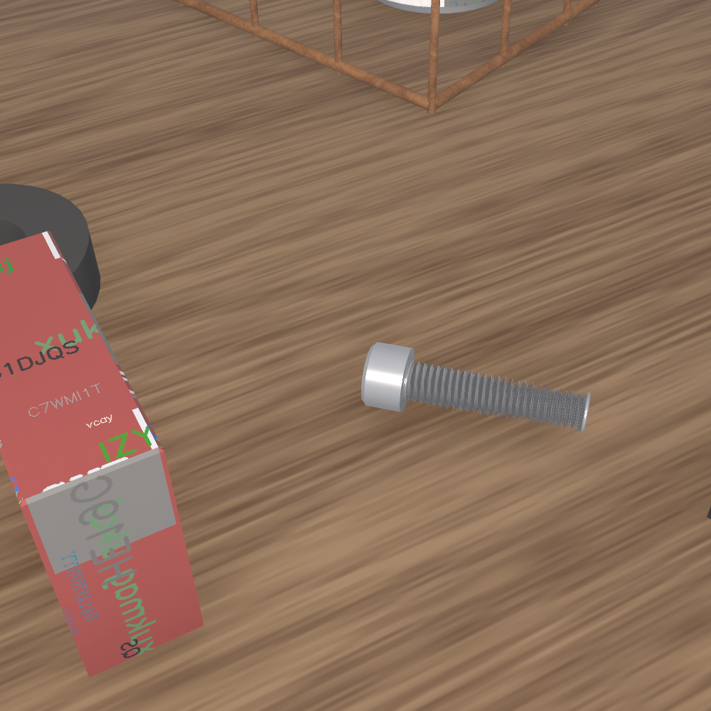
* **nearer the camera, the box near (87,466) or the bolt near (461,391):** The box
* **nearer the camera, the spot at pixel (13,273) or the spot at pixel (67,227):** The spot at pixel (13,273)
* **nearer the camera, the spot at pixel (318,18) or the spot at pixel (3,333):** The spot at pixel (3,333)
* **depth reading for the spot at pixel (682,674):** 23.8 cm
